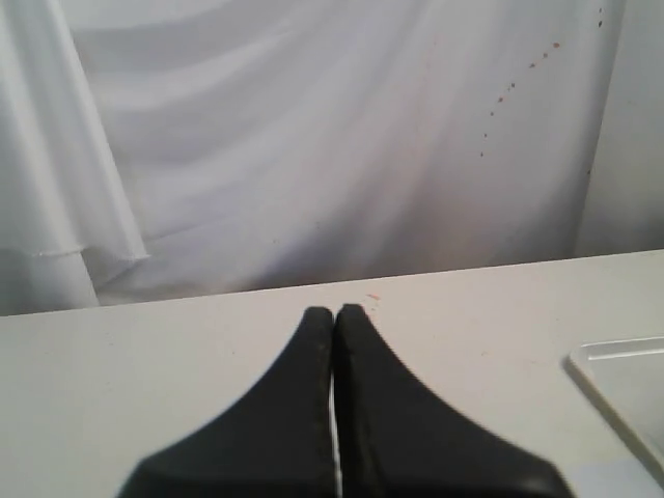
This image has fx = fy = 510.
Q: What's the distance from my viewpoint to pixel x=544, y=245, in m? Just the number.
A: 0.875
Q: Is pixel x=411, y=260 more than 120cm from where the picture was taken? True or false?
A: false
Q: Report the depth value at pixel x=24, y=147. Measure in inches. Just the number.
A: 27.6
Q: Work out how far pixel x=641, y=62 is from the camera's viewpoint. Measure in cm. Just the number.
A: 75.2
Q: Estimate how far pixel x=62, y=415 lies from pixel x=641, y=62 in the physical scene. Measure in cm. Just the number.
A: 87.0
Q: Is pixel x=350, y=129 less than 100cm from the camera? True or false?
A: true
